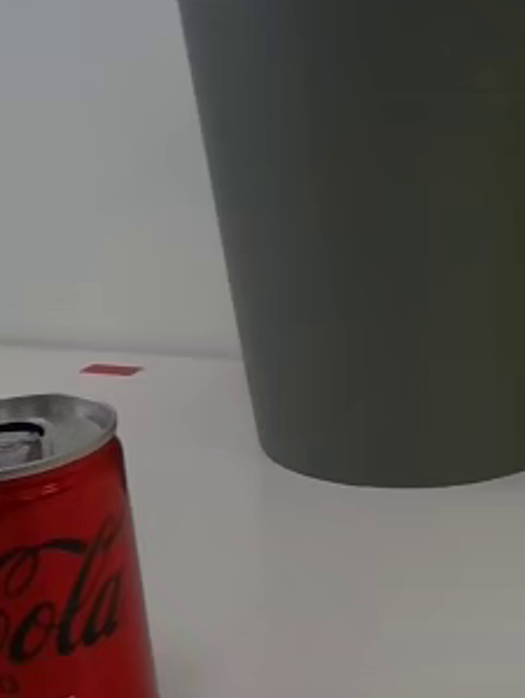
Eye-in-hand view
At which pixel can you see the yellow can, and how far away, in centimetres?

Can't see any yellow can.

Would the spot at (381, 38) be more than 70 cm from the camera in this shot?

Nope.

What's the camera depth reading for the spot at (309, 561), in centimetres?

34.9 cm.

